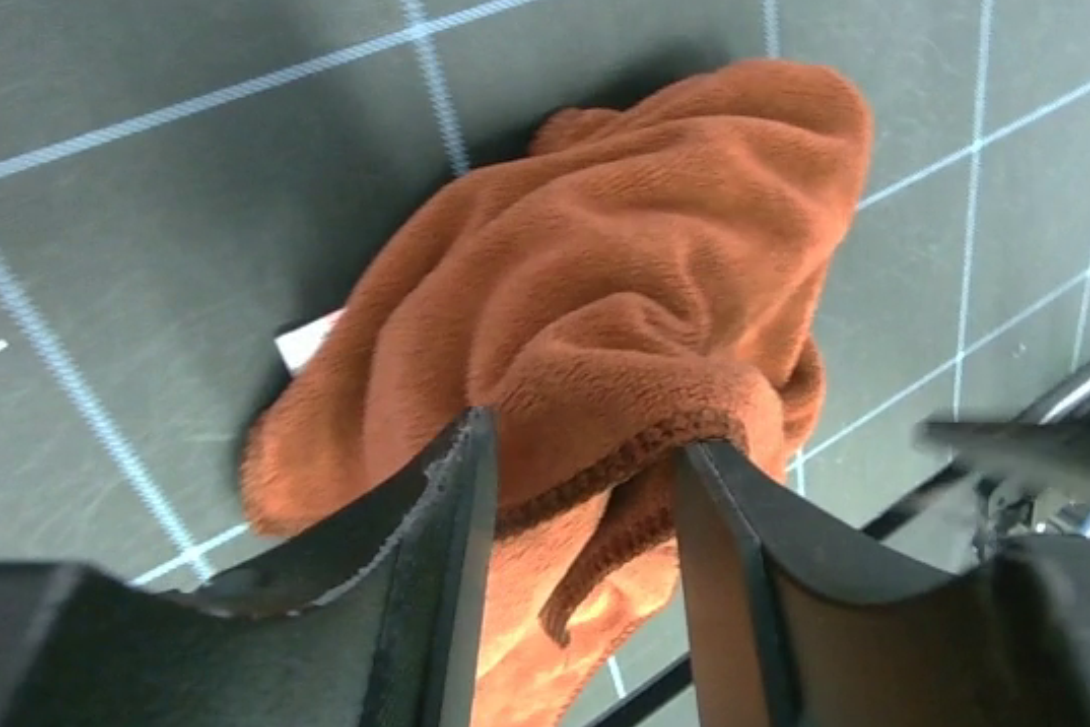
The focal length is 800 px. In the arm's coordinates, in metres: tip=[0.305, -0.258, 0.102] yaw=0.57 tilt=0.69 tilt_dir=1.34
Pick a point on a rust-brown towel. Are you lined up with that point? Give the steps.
Rust-brown towel: at (609, 289)
Where the gripper would land if lowered vertically: (582, 426)
Gap right in the image: about 0.022 m
Gap up in the image: about 0.014 m
Image right, in the arm's axes = (cos(yaw), sin(yaw)) = (cos(0.57), sin(0.57)) = (0.842, 0.540)
Image up, in the arm's axes = (-sin(yaw), cos(yaw)) = (-0.540, 0.842)
Move = gap right * image right + gap up * image up = 0.022 * (0.842, 0.540) + 0.014 * (-0.540, 0.842) = (0.011, 0.024) m
Target = tip + move = (0.305, -0.258) + (0.011, 0.024) = (0.316, -0.234) m
Distance to move = sqrt(0.011^2 + 0.024^2) = 0.026 m
Lined up (within 0.02 m)? 0.026 >= 0.02, so no
